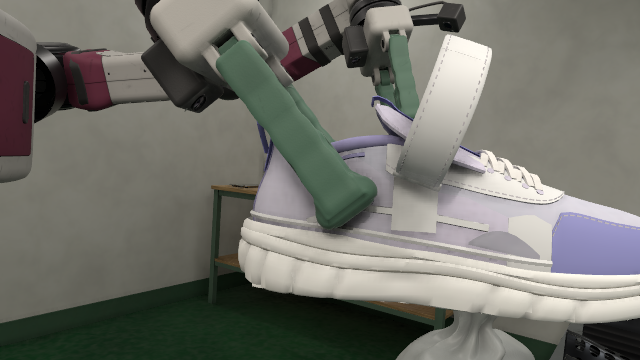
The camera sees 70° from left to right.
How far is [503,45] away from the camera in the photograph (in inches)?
104.72

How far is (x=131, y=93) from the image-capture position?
0.674m

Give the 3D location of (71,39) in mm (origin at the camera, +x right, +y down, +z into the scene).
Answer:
(-1345, -760, 2475)

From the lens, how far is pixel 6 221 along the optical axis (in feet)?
7.518

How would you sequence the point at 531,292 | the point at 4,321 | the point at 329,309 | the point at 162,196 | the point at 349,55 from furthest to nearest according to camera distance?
1. the point at 329,309
2. the point at 162,196
3. the point at 4,321
4. the point at 349,55
5. the point at 531,292

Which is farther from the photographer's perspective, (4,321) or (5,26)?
(4,321)

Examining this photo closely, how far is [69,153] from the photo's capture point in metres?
2.513

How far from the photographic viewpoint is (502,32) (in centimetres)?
266.3

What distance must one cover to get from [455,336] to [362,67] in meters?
0.707

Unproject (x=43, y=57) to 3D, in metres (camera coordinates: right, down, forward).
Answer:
(-0.383, -0.169, 0.633)

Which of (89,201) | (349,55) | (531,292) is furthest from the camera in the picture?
(89,201)

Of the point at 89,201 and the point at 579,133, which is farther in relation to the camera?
the point at 89,201

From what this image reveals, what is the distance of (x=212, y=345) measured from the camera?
8.148ft

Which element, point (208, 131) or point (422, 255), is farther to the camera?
point (208, 131)

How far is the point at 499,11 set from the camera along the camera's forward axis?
267.3 centimetres

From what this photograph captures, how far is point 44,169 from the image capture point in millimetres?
2416

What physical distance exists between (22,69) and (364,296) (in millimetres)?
556

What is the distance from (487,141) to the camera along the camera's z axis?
2712 mm

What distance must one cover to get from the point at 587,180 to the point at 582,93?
46.2cm

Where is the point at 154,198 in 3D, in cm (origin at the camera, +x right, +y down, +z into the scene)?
(-107.3, 12.0, 296.7)

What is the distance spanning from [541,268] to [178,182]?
10.135 feet

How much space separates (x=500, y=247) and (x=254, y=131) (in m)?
3.527

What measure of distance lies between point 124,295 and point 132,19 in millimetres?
1689
